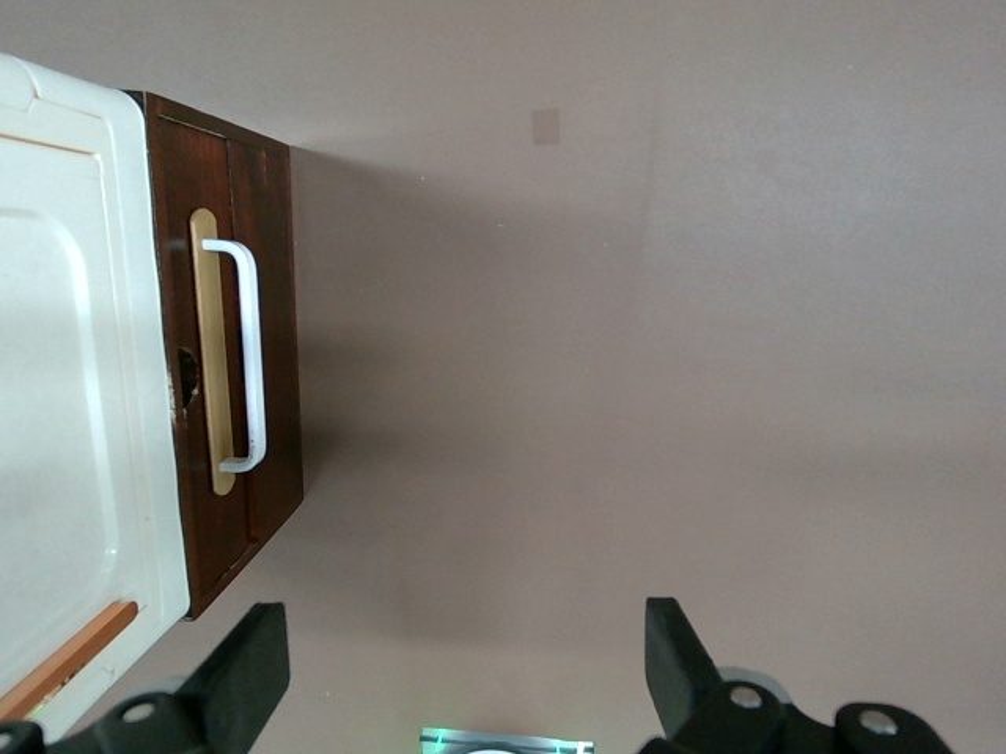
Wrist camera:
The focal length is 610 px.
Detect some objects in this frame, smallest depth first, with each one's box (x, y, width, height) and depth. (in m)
1. brown wooden stick: [0, 602, 138, 117], 0.321 m
2. white plastic tray: [0, 55, 187, 683], 0.330 m
3. dark brown wooden cabinet: [134, 93, 169, 524], 0.410 m

